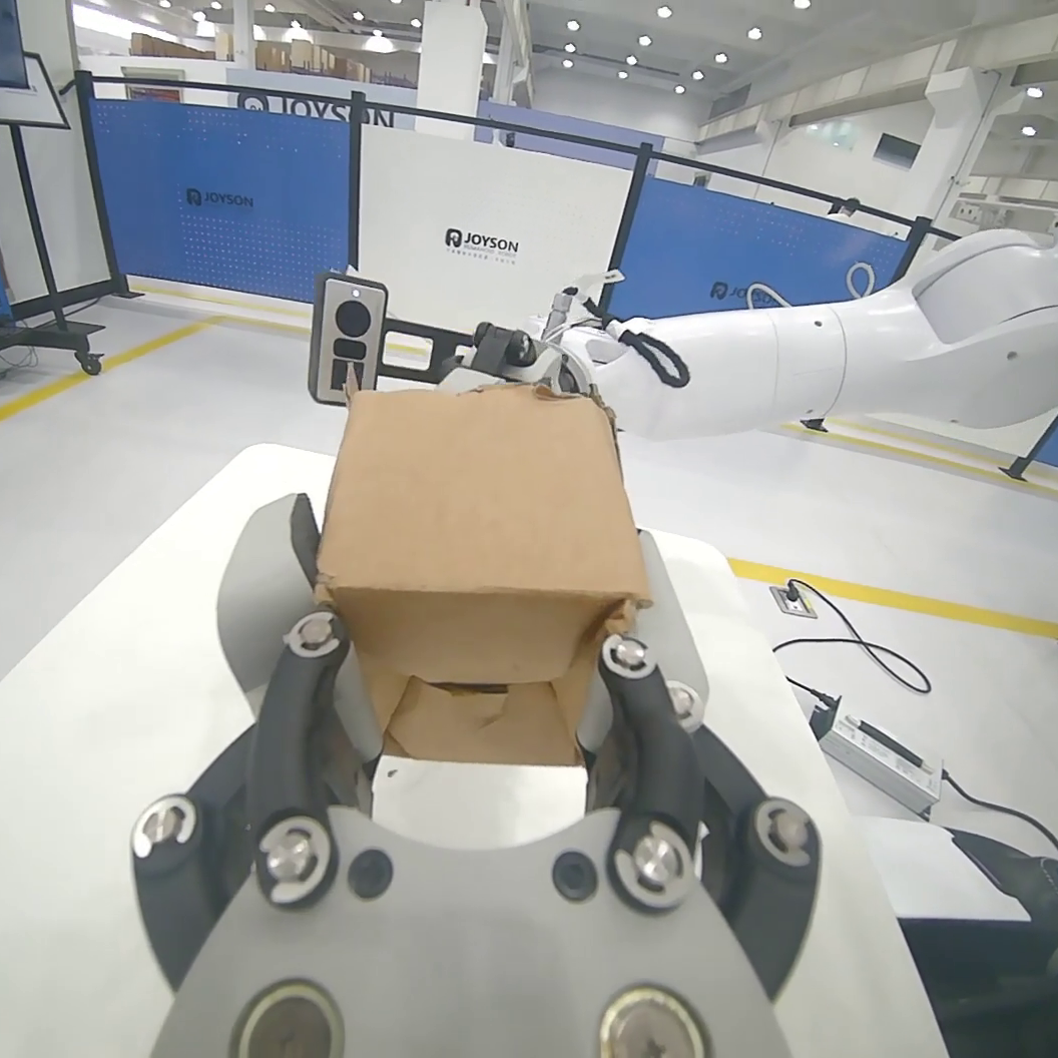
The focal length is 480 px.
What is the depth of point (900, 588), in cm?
165.7
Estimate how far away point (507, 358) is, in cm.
19.4
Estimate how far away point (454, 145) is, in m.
2.217
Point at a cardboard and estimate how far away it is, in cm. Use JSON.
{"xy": [481, 560], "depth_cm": 9.9}
